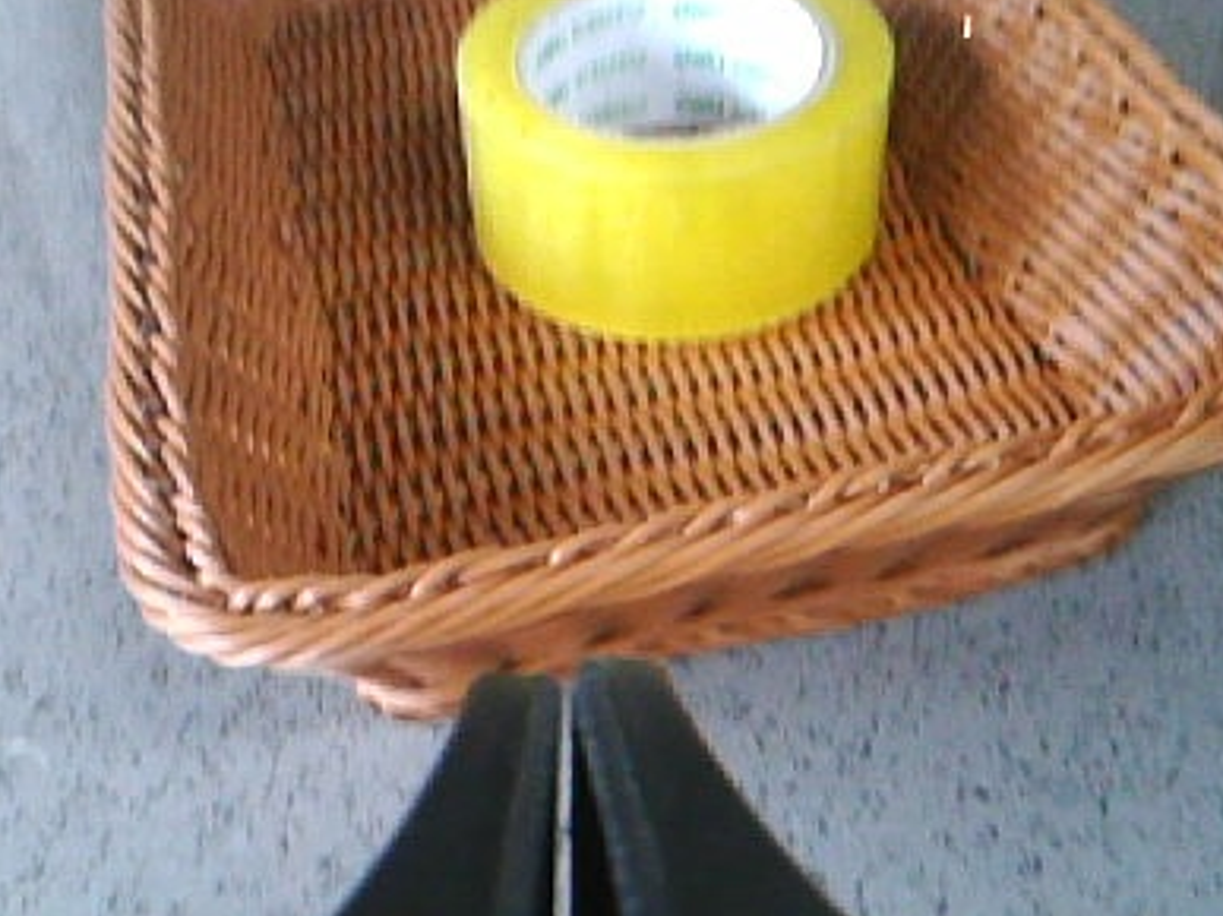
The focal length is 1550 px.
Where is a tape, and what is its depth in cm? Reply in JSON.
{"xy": [671, 102], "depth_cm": 44.4}
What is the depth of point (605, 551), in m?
0.26
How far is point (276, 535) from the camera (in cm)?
31.3
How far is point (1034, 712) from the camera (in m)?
0.31
